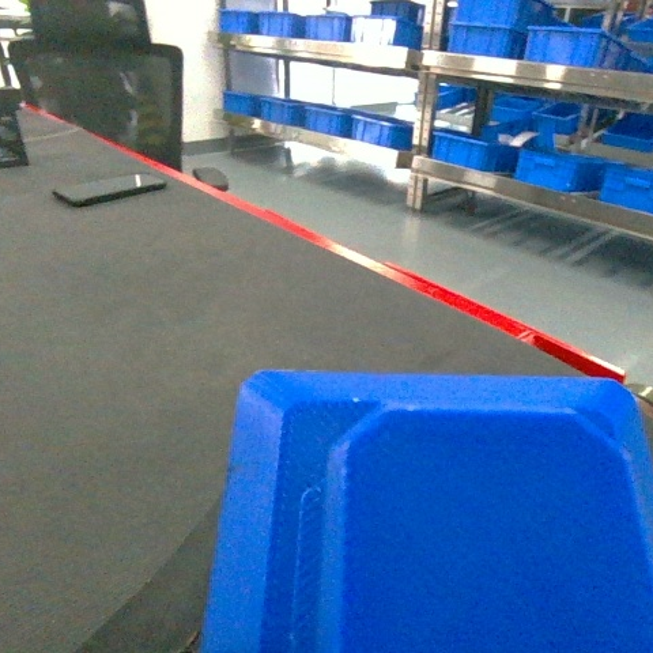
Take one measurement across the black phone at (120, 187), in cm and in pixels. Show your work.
Physical size ≈ 17.2 cm
Edges: (58, 199), (162, 179)
Apparent size = sqrt((162 - 58)^2 + (199 - 179)^2) = 106 px
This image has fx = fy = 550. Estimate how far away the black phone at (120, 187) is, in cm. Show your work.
Distance = focal length * physical size / apparent size = 550 * 17.2 / 106 = 89.2 cm
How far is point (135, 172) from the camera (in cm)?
102.4
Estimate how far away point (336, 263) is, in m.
0.711
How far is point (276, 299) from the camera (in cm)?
61.2
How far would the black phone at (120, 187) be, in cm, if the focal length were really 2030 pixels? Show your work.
Distance = focal length * physical size / apparent size = 2030 * 17.2 / 106 = 329.4 cm
